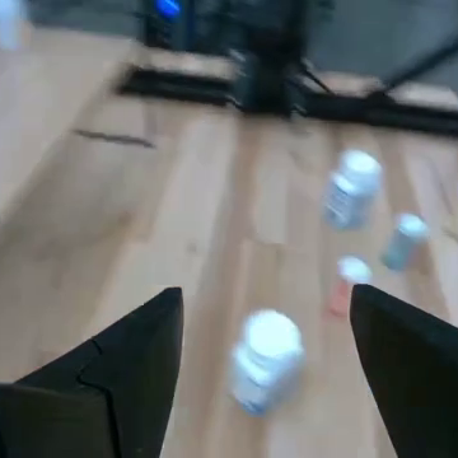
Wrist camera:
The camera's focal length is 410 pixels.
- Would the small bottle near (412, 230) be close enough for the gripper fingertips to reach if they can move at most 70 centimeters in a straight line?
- Yes
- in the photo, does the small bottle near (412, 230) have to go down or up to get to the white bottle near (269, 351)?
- Down
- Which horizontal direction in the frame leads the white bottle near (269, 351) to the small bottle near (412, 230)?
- Right
